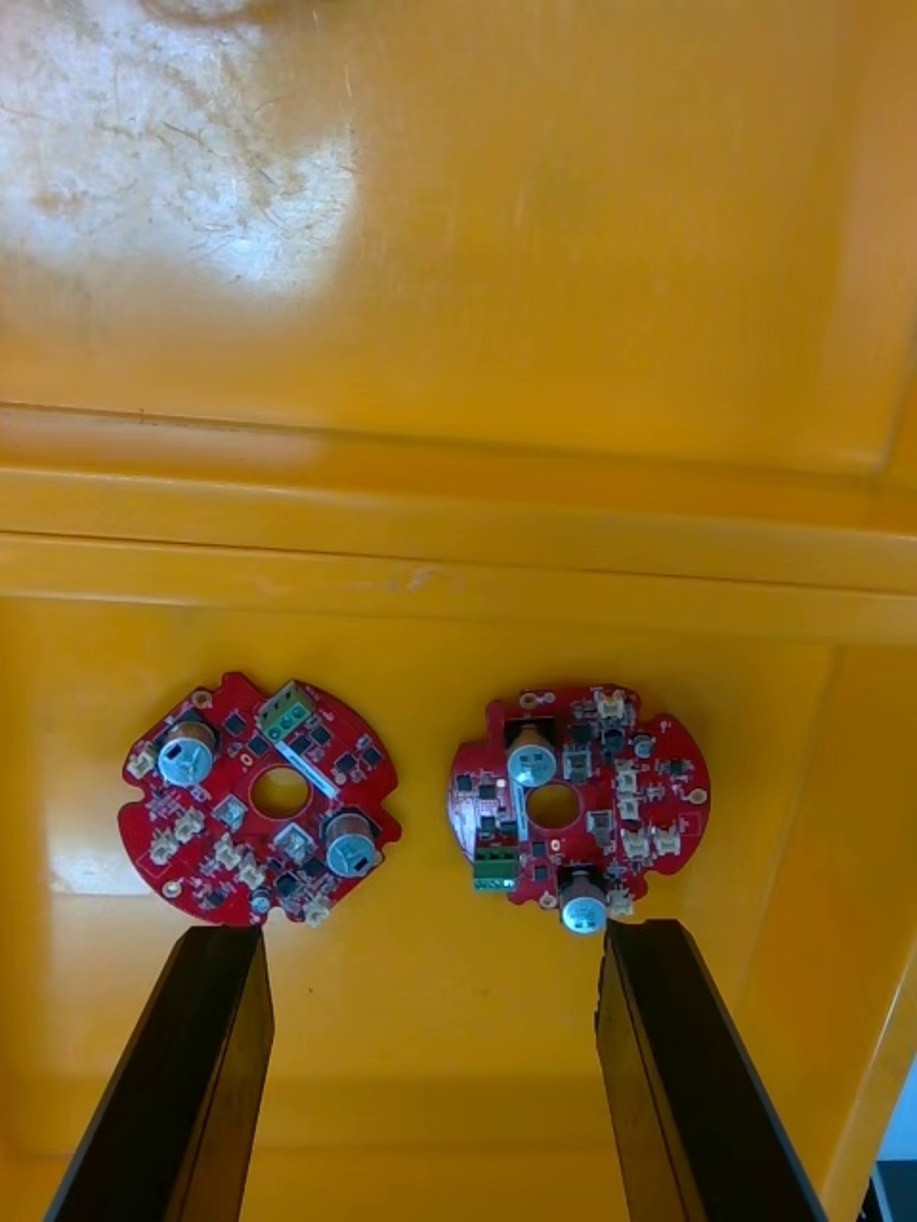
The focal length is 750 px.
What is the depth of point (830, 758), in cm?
26.5
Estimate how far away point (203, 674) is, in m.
0.247
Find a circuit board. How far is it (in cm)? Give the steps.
Pixel: (199, 825)
Edge pixels: (167, 896), (349, 708)
Span in pixels = sqrt((349 - 167)**2 + (896 - 708)**2) = 262 px
Actual span ~ 9.0 cm
Depth = focal length * actual span / span in pixels = 750 * 9.0 / 262 = 25.8 cm
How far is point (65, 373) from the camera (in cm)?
21.5
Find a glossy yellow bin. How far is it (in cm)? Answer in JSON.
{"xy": [411, 367], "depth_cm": 22.2}
